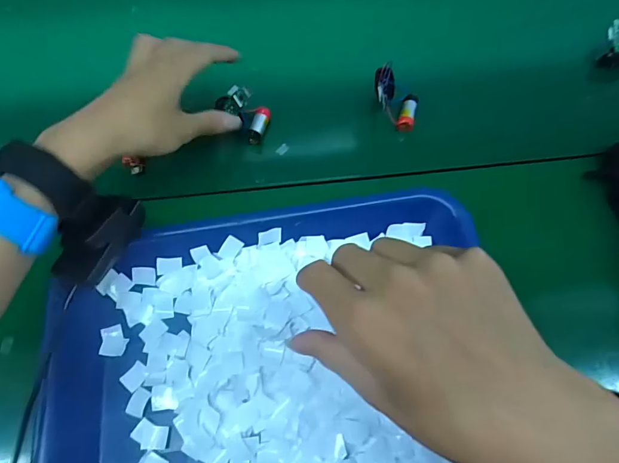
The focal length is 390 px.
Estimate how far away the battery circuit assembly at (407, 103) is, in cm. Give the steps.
Opposite edges: (376, 69), (413, 125)
True span ≈ 6.8 cm
Apparent span = √((413 − 376)² + (125 − 69)²) = 67 px
Depth = focal length × true span / apparent span = 390 × 6.8 / 67 = 39.6 cm
